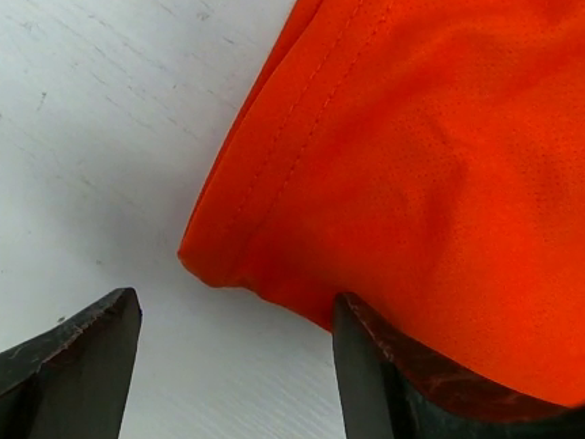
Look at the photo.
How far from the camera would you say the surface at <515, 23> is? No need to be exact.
about 13 cm
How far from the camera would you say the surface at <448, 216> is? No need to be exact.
about 14 cm
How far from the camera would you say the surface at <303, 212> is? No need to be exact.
about 15 cm
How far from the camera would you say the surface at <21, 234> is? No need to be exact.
about 17 cm
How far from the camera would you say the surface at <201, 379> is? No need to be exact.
about 18 cm
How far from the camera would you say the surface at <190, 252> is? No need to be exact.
about 16 cm
